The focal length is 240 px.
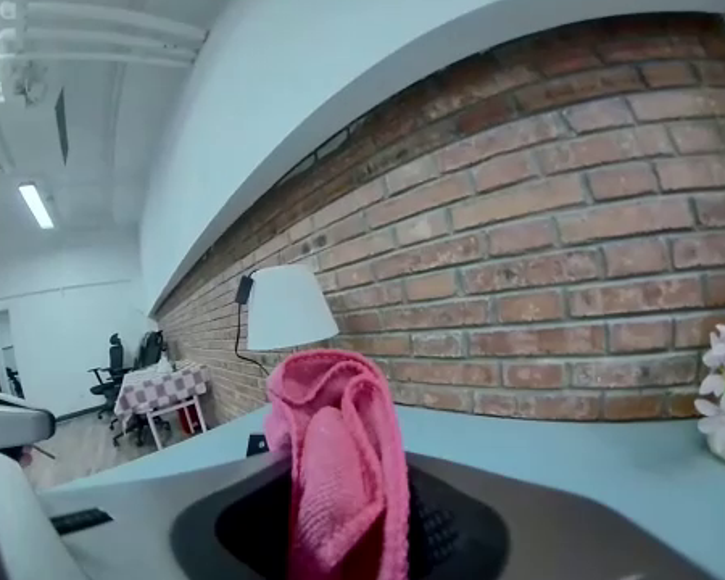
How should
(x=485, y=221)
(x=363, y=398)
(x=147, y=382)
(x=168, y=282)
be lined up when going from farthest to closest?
(x=168, y=282) > (x=147, y=382) > (x=485, y=221) > (x=363, y=398)

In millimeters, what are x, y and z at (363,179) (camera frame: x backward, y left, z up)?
(-562, -3, 264)

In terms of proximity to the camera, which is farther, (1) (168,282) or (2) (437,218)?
(1) (168,282)

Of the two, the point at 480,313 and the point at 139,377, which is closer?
the point at 480,313

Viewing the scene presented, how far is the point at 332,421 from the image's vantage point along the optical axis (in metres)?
0.08

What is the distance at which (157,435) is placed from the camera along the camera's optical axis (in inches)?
44.16

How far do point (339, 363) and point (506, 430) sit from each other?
41.9cm

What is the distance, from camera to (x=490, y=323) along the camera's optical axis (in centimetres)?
40.8

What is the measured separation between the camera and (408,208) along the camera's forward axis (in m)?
0.50

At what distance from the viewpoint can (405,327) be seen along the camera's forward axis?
1.701ft

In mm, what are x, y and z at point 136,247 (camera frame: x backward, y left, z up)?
(-3072, 3681, 820)

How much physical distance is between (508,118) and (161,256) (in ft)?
7.42

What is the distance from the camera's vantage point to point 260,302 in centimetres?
47.7

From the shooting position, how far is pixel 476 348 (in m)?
0.42

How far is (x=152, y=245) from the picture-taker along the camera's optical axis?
2002 mm

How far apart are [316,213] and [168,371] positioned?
157.4 centimetres

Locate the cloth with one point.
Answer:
(335,468)

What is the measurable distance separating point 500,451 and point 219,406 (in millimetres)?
1735
